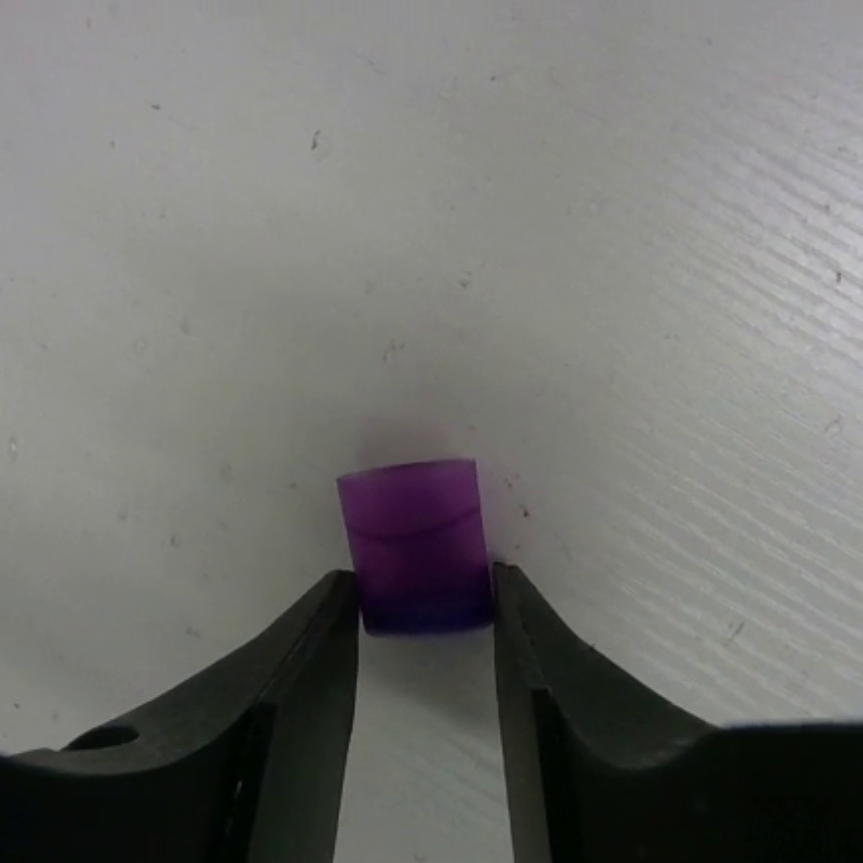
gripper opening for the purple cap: 24mm
